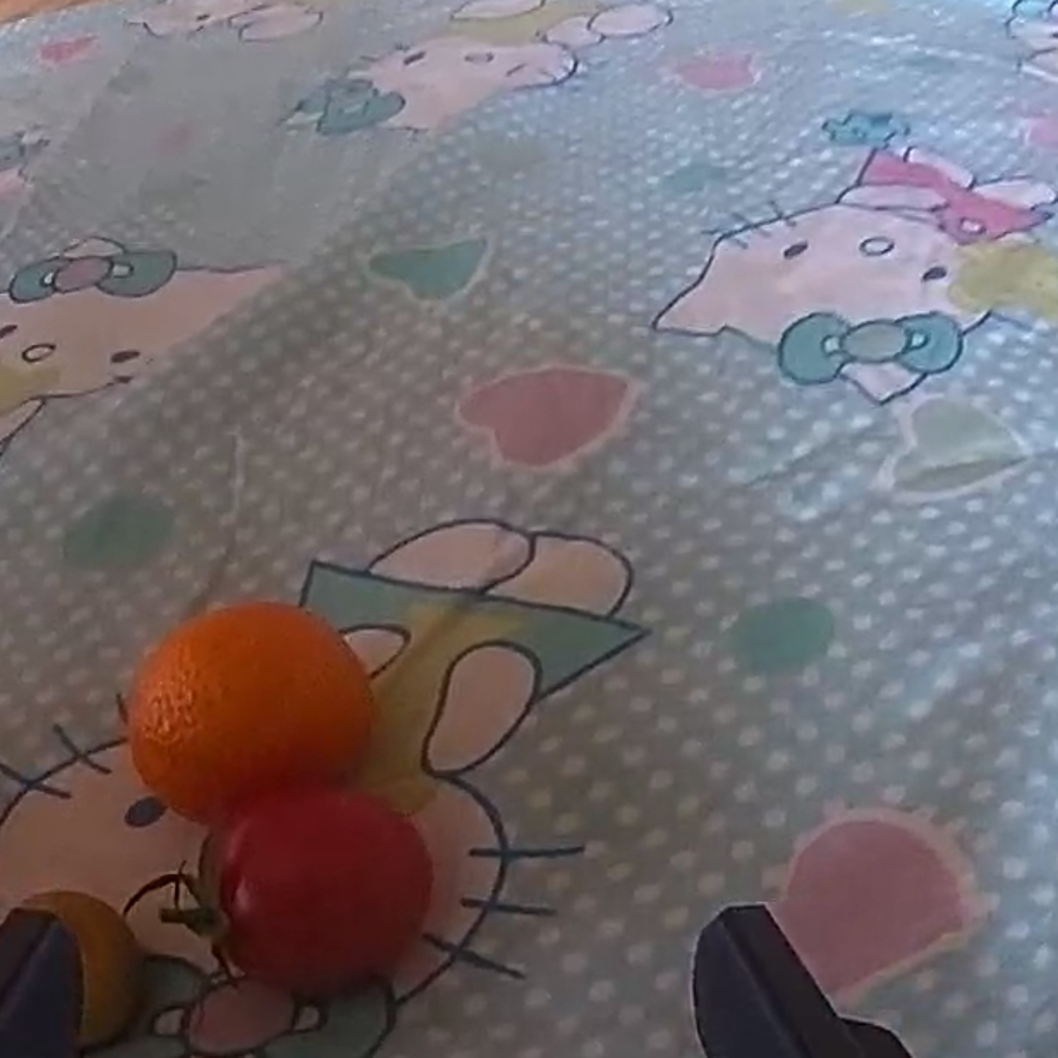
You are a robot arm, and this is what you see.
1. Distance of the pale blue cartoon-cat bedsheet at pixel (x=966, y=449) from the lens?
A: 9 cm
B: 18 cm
B: 18 cm
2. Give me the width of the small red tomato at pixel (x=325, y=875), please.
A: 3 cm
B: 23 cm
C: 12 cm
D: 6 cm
A: 3 cm
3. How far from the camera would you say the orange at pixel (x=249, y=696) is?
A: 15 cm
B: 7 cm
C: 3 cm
A: 15 cm
